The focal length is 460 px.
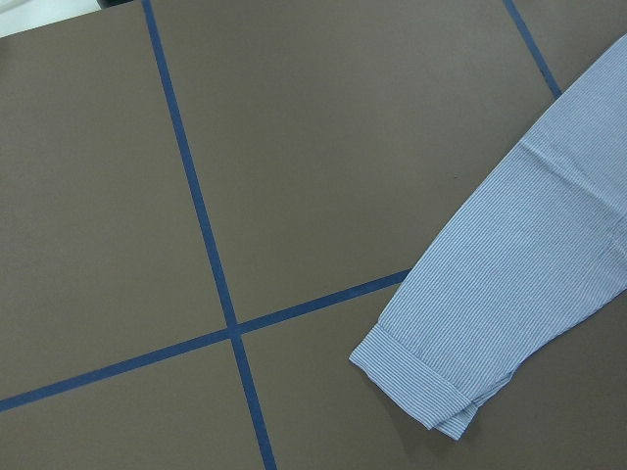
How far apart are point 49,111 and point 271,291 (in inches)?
12.41

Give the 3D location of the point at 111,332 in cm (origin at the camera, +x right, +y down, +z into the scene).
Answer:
(-19.2, 9.0, 43.2)

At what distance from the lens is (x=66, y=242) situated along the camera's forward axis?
45.5cm

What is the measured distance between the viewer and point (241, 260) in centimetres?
45.0

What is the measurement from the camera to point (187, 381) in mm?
420

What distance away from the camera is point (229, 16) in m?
0.523

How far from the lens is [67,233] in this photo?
1.501ft

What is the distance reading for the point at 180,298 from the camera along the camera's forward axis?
1.445ft

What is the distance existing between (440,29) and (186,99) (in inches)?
11.62

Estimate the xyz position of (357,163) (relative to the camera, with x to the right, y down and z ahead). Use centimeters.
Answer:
(4.5, -7.8, 47.5)

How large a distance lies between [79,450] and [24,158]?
30.1 cm

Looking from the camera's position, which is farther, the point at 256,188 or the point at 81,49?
the point at 81,49

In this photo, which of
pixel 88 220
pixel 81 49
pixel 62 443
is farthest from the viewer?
pixel 81 49

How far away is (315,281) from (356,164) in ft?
0.425

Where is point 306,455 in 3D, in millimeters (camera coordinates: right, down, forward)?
(-7, 194, 404)

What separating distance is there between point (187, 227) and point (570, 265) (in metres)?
0.380

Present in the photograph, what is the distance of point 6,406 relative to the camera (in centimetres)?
41.5

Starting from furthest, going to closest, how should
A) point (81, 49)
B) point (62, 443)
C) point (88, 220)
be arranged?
1. point (81, 49)
2. point (88, 220)
3. point (62, 443)

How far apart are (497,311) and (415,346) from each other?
8.6cm

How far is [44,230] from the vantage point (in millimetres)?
459

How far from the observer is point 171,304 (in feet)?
1.439

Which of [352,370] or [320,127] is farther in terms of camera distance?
[320,127]
